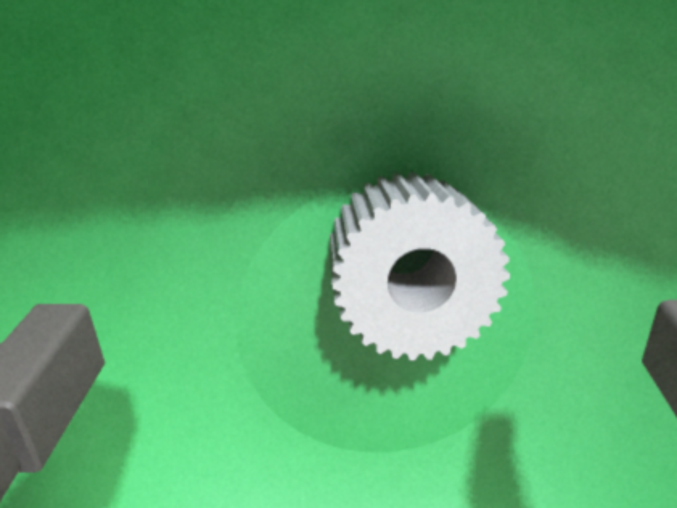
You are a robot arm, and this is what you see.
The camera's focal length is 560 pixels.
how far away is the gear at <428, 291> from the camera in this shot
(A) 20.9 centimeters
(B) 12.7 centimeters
B
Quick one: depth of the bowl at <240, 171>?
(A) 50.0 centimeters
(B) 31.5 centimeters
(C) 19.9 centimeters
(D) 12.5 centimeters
D
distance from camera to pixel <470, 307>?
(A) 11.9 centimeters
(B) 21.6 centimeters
A
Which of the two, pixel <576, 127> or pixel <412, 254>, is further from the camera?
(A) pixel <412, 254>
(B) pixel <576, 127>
A
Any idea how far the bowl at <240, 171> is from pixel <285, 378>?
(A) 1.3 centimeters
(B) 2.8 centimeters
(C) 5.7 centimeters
C
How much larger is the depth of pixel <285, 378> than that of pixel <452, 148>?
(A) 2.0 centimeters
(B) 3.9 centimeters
A
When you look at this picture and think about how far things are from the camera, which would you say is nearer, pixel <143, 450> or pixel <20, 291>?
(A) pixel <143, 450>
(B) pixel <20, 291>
B
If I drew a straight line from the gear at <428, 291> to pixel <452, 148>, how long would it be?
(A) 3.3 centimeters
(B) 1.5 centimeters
A
